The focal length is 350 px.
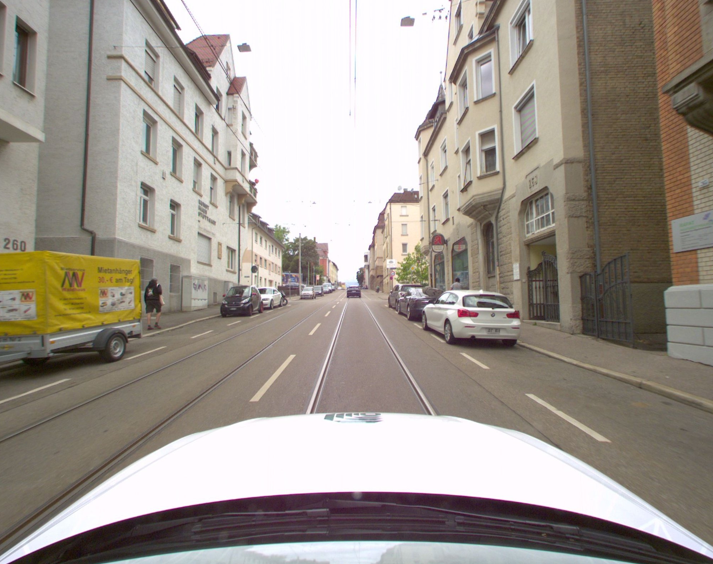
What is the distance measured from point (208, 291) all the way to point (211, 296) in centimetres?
189

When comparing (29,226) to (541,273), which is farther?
(541,273)

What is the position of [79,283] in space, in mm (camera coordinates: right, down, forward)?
(-5231, 39, 6381)

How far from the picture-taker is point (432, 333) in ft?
35.5

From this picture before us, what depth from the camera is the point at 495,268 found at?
14.9 m

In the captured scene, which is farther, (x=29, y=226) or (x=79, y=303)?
(x=29, y=226)

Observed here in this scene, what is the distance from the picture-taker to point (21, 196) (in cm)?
913

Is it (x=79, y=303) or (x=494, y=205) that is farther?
(x=494, y=205)

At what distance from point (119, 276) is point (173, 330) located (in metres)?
5.59

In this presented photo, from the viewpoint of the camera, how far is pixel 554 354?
7766 mm

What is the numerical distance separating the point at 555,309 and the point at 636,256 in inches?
98.0

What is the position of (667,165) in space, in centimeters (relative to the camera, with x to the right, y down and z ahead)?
(592, -219, 677)

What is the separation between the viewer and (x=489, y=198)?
14374 mm

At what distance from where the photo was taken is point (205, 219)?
823 inches

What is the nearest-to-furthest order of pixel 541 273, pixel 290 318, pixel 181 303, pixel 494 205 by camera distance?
pixel 541 273
pixel 494 205
pixel 290 318
pixel 181 303

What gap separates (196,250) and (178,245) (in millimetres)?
2046

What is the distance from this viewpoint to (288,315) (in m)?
16.8

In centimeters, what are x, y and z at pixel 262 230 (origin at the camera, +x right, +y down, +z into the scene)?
(-1313, -706, 4758)

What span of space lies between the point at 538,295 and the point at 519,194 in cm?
364

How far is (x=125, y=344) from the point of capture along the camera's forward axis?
7.35 m

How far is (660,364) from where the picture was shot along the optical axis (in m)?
6.21

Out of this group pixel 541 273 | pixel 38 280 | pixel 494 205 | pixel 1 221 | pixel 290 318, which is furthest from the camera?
pixel 290 318

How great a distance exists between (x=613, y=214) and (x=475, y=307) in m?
5.09
